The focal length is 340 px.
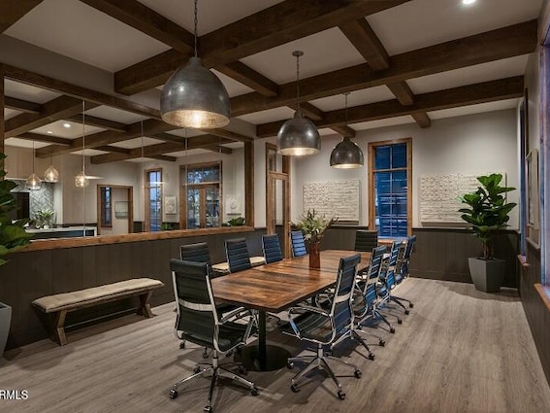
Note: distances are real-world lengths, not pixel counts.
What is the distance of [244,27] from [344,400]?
10.6 ft

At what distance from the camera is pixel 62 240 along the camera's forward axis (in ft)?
12.3

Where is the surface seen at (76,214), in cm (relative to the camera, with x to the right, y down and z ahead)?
(-244, 9, 413)

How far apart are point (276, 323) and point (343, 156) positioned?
7.90ft

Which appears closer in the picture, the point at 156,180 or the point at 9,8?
the point at 9,8

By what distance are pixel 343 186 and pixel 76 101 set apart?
17.8 ft

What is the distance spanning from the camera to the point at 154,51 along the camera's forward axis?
147 inches

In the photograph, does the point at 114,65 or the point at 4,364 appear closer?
the point at 4,364

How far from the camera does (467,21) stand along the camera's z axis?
3.33 metres

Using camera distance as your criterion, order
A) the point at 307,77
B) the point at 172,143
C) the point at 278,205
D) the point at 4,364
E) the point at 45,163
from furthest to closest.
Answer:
the point at 278,205
the point at 172,143
the point at 307,77
the point at 45,163
the point at 4,364

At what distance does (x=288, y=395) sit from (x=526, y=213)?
4211mm

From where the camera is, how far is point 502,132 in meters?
6.12

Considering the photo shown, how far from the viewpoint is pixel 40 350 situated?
3.31 m

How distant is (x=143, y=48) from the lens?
3.64m

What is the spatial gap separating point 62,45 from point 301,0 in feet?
8.28

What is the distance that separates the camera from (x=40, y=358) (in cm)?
314

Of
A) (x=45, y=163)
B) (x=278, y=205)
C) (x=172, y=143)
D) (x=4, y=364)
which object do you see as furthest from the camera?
(x=278, y=205)

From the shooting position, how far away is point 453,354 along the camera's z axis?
3269mm

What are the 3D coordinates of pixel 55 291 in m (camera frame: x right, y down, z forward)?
(-2.40, 0.92, 3.68)

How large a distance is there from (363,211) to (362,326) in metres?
3.85

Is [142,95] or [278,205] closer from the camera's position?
[142,95]

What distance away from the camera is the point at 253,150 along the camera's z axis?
22.9 feet

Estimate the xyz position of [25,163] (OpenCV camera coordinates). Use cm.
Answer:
(-272, -47, 367)
